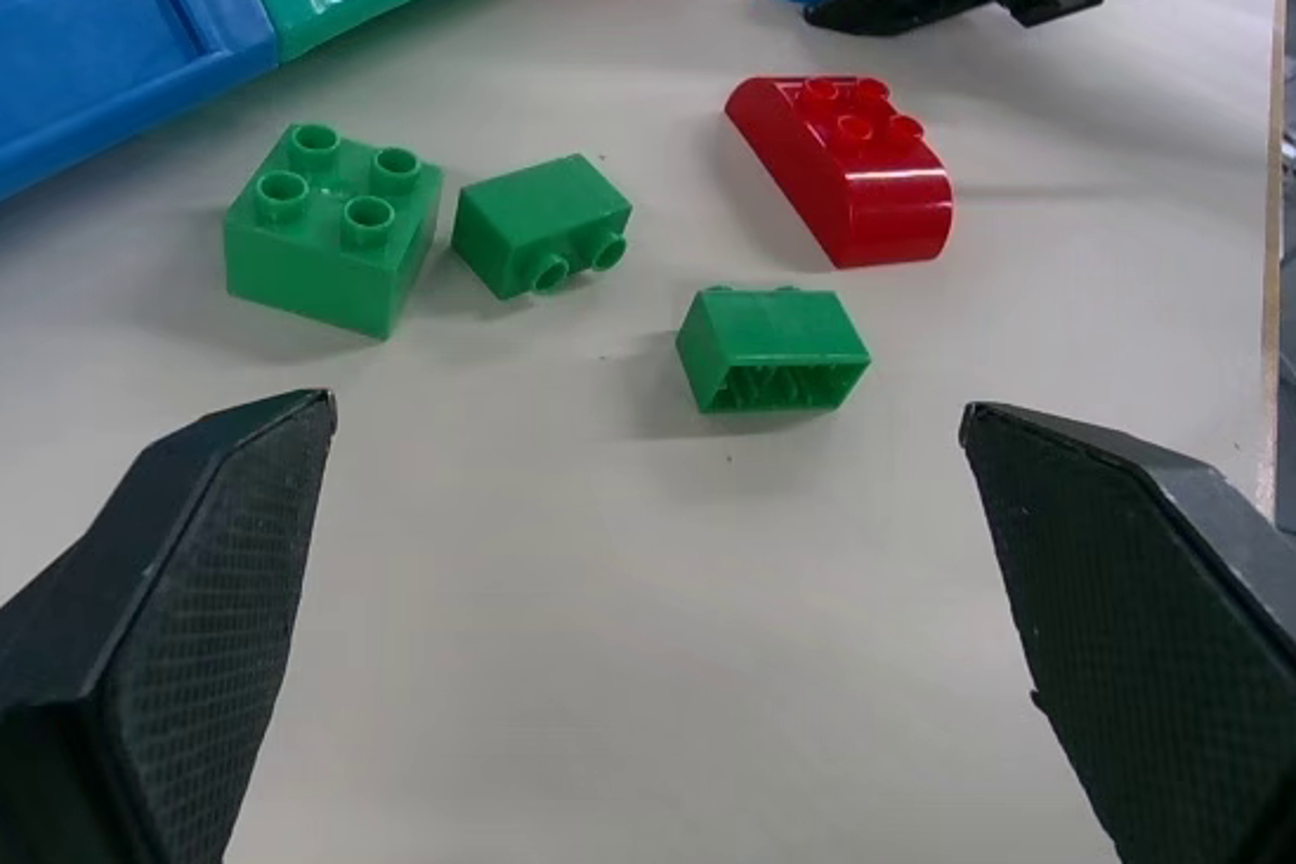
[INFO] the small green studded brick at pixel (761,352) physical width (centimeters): 2
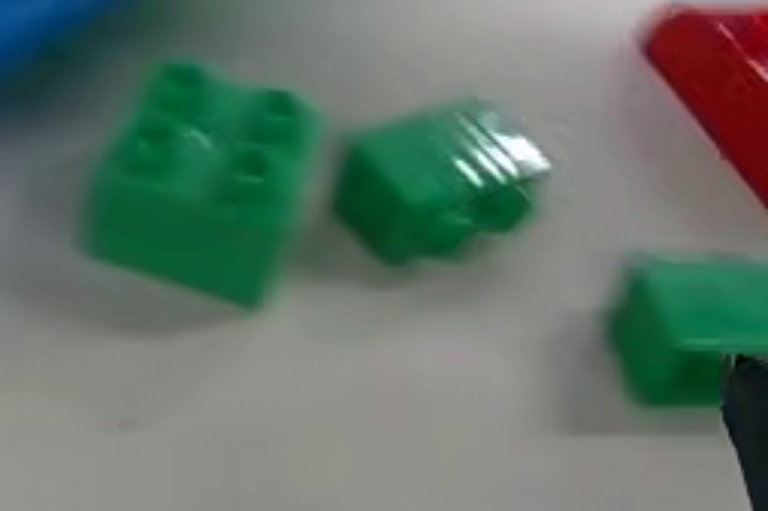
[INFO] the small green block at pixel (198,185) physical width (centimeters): 3
